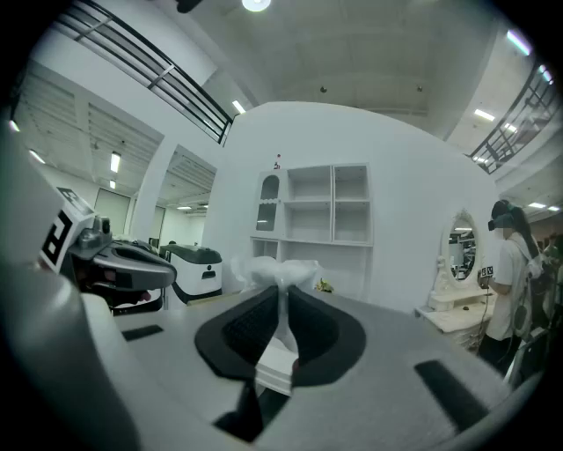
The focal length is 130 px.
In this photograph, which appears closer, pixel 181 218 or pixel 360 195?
pixel 360 195

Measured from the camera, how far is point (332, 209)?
0.965 metres

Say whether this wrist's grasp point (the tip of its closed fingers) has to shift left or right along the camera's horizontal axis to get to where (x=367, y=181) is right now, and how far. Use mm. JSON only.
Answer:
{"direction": "right", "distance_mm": 665}

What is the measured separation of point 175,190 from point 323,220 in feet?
16.623

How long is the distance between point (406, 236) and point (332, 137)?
4.146ft

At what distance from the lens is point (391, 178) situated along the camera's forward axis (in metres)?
1.008

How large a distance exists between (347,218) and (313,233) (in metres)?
0.334

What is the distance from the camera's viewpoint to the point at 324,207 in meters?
1.137

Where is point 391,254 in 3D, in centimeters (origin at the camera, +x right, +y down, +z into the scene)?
(89.5, 26.8, 90.9)

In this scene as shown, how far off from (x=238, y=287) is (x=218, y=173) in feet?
5.956

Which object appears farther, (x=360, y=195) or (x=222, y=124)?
(x=222, y=124)

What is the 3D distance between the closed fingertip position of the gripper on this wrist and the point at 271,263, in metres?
0.018

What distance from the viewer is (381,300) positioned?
2.832 feet

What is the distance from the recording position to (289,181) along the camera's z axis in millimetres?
1263

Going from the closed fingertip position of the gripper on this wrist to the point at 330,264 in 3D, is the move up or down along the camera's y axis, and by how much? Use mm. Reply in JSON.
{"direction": "down", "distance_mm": 327}

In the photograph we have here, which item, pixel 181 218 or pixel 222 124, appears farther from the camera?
pixel 181 218

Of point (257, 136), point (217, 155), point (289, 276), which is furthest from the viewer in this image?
point (217, 155)

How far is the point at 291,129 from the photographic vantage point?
1591 millimetres

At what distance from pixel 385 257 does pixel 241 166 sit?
206.7 cm

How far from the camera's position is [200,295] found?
3.314 ft

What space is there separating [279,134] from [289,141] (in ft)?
0.852

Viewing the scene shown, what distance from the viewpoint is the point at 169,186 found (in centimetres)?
347.8

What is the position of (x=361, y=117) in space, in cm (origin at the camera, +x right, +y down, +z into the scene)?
(94.4, -128.1, 124.3)

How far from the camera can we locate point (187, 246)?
1.210 metres

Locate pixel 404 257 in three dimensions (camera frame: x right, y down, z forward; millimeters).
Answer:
(998, 298, 860)

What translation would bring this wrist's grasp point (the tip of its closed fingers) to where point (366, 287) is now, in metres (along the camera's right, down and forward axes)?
(0.624, 0.441, 0.737)

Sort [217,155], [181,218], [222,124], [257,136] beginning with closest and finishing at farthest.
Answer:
[257,136], [217,155], [222,124], [181,218]
